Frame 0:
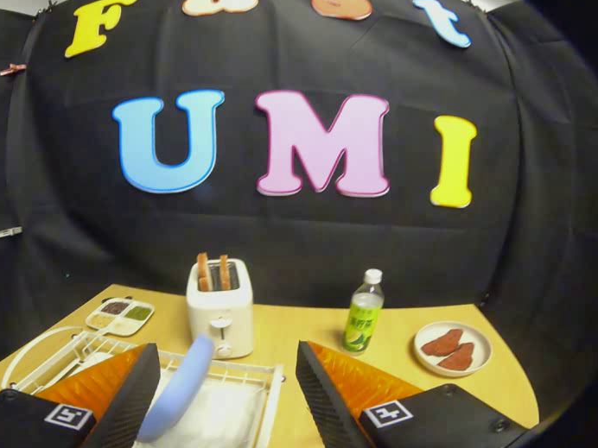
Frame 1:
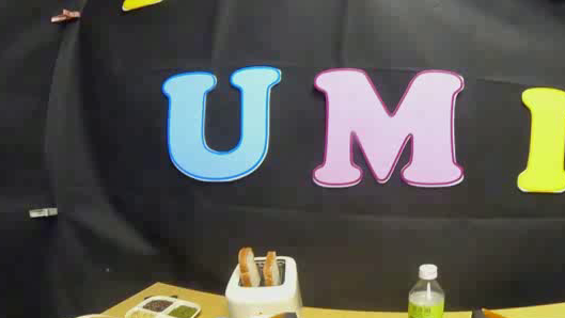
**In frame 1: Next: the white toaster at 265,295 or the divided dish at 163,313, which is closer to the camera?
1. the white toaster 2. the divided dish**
1

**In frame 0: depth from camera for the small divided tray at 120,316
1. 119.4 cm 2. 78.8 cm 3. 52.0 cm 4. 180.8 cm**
3

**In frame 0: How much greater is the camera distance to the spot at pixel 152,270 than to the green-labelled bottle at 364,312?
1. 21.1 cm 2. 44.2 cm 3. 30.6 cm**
1

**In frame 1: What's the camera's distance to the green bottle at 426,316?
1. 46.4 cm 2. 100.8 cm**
1

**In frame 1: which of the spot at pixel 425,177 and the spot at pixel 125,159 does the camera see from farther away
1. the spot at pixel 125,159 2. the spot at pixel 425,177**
1

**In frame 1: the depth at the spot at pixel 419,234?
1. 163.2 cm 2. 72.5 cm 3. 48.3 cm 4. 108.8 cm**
2

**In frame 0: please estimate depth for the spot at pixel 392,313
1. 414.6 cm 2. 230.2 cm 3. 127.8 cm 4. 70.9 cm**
4

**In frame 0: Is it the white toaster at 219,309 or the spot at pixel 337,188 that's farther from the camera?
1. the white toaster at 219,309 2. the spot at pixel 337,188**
2

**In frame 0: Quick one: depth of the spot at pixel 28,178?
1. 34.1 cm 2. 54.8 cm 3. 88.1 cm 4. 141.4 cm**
2

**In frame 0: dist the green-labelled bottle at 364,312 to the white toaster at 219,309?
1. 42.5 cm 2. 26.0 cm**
2

